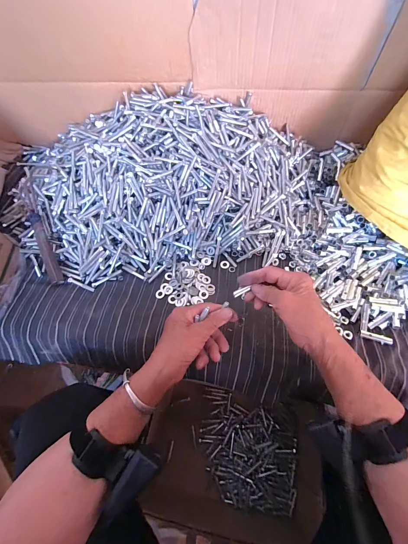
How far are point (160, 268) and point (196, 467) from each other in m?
0.562

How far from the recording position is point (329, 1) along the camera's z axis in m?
0.372

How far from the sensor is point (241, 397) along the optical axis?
730mm

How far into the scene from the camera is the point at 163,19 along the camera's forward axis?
1.374 ft

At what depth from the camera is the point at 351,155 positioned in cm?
54.1

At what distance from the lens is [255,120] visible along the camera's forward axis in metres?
0.508

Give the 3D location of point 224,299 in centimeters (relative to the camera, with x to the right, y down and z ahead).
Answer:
(3.5, 4.7, 43.4)

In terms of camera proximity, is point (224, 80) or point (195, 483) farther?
point (195, 483)

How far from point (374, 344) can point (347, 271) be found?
125 millimetres

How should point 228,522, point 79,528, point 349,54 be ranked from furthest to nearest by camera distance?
1. point 228,522
2. point 349,54
3. point 79,528

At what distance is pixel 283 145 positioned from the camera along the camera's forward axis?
1.730 ft

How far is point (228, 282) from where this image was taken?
0.454 m

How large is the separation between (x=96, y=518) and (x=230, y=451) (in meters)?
0.482

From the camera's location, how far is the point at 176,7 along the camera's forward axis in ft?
1.327

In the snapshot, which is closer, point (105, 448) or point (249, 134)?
point (105, 448)

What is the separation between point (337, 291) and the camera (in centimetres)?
41.8

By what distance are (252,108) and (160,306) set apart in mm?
432

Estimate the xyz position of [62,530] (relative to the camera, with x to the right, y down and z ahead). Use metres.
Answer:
(-0.139, 0.254, 0.251)

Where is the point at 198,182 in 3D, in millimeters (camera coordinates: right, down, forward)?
(-10, -168, 480)

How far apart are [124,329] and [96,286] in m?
0.099

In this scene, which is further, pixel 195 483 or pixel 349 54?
pixel 195 483

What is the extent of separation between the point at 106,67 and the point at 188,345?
1.837ft

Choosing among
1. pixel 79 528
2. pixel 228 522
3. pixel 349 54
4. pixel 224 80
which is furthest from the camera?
pixel 228 522
